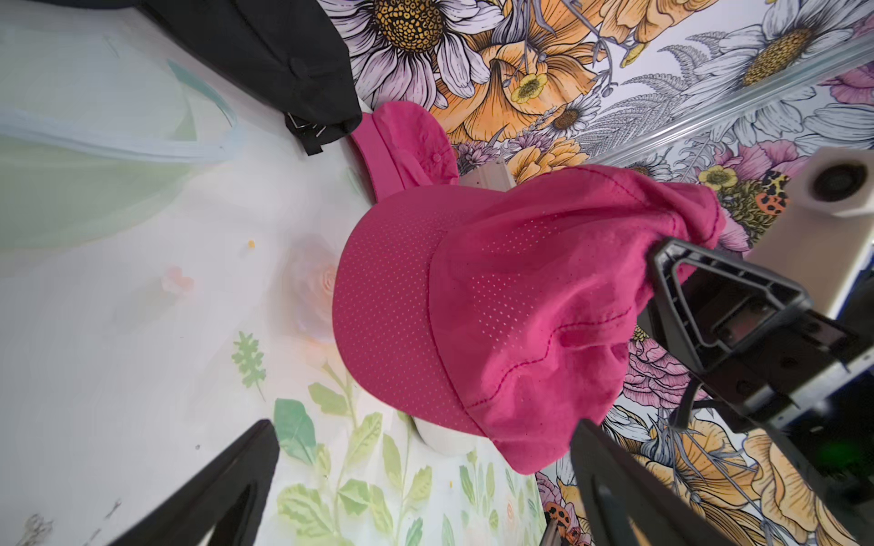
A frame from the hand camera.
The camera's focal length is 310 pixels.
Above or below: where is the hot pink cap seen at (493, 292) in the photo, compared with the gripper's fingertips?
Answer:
above
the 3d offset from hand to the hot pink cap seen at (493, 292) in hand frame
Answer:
right by 3.4 centimeters, up by 0.3 centimeters, forward by 7.5 centimeters
